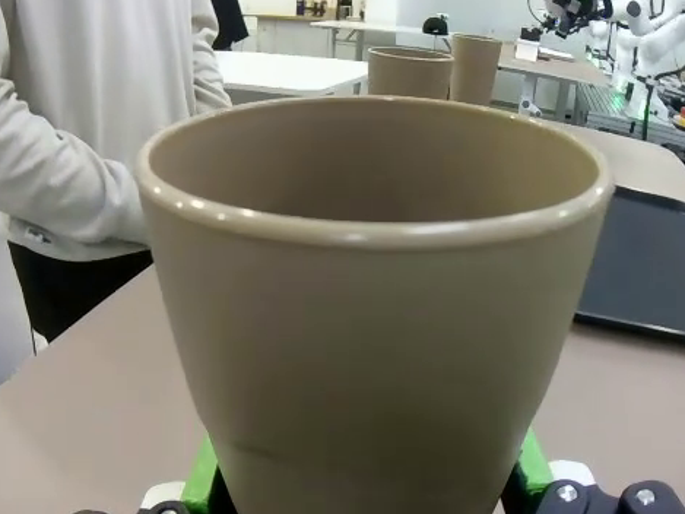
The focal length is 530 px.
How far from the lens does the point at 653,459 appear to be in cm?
25.3

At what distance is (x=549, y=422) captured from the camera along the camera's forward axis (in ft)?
0.934

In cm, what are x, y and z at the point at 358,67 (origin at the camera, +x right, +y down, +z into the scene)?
(4.3, -54.8, 146.8)

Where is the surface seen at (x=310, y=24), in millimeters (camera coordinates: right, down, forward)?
(-256, -1751, 3720)

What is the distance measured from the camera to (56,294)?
1.887ft

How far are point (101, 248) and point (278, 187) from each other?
500 millimetres

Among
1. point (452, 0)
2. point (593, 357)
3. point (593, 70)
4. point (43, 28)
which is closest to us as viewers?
point (593, 357)

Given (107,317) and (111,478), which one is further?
(107,317)

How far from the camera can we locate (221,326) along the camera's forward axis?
0.065m

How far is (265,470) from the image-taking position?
78 mm

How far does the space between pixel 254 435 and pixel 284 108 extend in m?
0.067

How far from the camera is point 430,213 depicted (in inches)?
4.67

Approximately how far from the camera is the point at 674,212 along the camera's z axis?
58.6 centimetres

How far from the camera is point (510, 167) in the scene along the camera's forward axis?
102 millimetres

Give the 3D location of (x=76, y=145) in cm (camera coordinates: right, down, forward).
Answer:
(-27.5, -11.4, 49.0)

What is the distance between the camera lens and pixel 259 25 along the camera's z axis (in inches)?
165.09

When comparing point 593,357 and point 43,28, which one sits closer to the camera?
point 593,357

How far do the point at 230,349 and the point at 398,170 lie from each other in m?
0.066

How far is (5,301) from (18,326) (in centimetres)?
19.8

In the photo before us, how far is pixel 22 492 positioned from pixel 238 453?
0.730 ft

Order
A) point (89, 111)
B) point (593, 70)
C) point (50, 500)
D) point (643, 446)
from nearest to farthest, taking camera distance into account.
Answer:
1. point (50, 500)
2. point (643, 446)
3. point (89, 111)
4. point (593, 70)

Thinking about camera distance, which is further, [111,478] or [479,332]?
[111,478]

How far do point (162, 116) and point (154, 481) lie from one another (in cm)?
47.8
